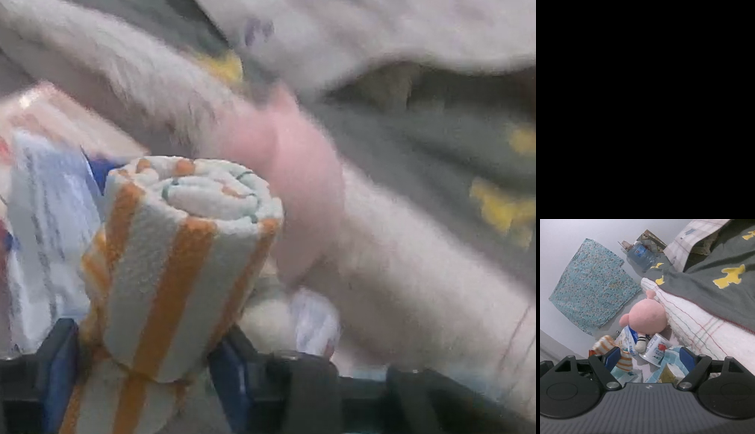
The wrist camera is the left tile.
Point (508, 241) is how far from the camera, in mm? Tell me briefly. Looking through the camera, point (508, 241) is about 370 millimeters away.
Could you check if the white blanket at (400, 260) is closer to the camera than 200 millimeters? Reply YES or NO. NO
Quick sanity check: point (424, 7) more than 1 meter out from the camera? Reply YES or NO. NO
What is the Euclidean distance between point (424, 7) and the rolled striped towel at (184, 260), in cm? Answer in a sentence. A straight line from point (424, 7) to the rolled striped towel at (184, 260) would be 62 centimeters long.
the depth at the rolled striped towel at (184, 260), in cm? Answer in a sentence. The range from the camera to the rolled striped towel at (184, 260) is 11 centimeters.
